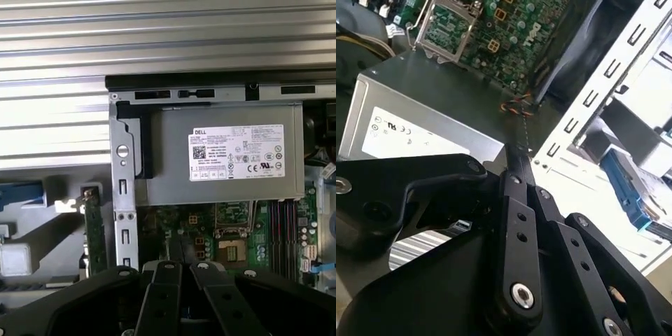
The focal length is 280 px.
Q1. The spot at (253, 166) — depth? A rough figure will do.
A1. ~9 inches.

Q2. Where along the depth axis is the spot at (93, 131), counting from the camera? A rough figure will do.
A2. ~15 inches.

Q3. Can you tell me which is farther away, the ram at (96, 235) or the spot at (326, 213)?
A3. The spot at (326, 213).

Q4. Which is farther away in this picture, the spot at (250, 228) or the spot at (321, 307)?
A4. The spot at (250, 228).

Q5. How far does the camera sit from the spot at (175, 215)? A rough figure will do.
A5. ~14 inches.

